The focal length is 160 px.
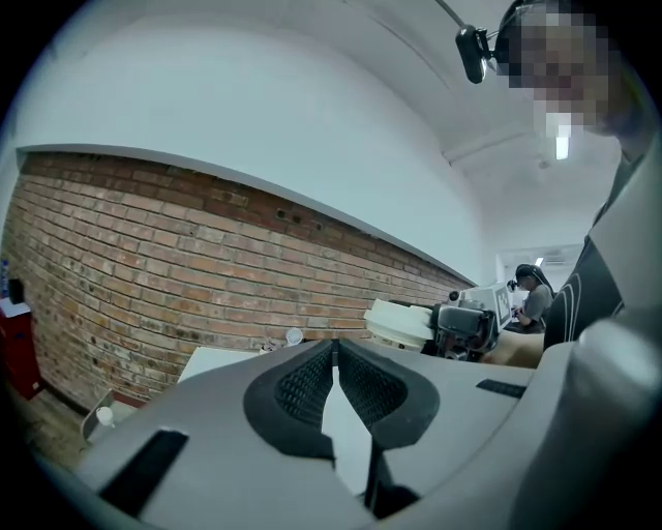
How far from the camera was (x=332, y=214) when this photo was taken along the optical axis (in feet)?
2.30

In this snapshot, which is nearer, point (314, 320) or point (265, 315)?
point (265, 315)

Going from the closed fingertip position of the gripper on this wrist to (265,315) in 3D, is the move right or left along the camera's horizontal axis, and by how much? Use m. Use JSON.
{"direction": "left", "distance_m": 0.290}

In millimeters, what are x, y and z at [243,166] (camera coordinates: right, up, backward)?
(-312, 346, -456)

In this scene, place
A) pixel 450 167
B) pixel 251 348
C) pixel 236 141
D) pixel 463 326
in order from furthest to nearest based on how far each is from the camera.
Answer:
1. pixel 450 167
2. pixel 251 348
3. pixel 236 141
4. pixel 463 326

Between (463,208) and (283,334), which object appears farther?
(463,208)

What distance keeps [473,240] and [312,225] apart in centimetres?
229.2

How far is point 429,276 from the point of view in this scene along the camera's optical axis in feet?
4.17

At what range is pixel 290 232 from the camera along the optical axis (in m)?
0.68

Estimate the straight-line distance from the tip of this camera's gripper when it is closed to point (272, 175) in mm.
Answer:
596

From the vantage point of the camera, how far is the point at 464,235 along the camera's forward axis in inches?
59.00

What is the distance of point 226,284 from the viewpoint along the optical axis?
21.46 inches

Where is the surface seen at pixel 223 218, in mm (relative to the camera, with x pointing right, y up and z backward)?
(-435, 182, -545)

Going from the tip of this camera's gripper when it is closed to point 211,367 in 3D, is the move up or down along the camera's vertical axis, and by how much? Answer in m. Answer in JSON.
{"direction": "down", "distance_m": 0.292}

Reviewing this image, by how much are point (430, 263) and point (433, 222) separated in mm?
392

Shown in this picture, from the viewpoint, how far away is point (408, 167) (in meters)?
0.96

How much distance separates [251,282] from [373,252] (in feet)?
2.25

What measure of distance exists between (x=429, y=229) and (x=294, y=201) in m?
0.98

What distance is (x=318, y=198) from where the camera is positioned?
1.975ft

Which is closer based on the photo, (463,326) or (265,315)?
(463,326)

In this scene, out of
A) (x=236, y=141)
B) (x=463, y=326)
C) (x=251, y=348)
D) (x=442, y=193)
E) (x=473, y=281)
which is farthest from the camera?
(x=473, y=281)

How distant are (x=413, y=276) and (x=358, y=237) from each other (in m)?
0.60

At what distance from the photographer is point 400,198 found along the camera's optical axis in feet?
2.89

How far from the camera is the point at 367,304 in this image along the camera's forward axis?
0.89 metres

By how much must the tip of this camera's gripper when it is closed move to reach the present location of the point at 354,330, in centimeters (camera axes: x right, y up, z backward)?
(11.9, -32.5, -72.7)

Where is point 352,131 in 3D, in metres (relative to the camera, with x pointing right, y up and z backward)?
(0.113, 0.735, -0.712)

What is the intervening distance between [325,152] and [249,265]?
59.8cm
